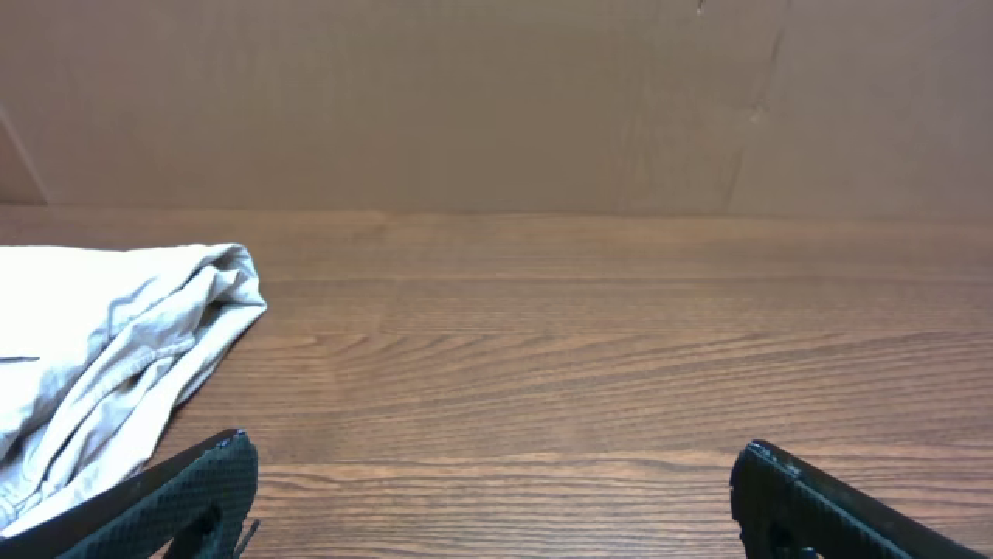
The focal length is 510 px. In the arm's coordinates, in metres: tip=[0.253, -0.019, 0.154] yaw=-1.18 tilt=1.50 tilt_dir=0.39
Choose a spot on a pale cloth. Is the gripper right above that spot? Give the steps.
Pale cloth: pixel (121, 320)
Where the gripper would land: below the image
Gap right in the image ≈ -0.226 m
Gap up in the image ≈ 0.186 m
Image right, in the arm's axes = (cos(yaw), sin(yaw)) = (cos(-1.18), sin(-1.18)) = (0.381, -0.925)
Image up, in the arm's axes = (-sin(yaw), cos(yaw)) = (0.925, 0.381)
Move = gap right × image right + gap up × image up = -0.226 × (0.381, -0.925) + 0.186 × (0.925, 0.381) = (0.086, 0.280) m
Goal = tip + move = (0.253, -0.019) + (0.086, 0.280) = (0.339, 0.261) m
Length of the move = √(0.086² + 0.280²) = 0.293 m
Lined up (within 0.02 m)? 0.293 ≥ 0.02, so no
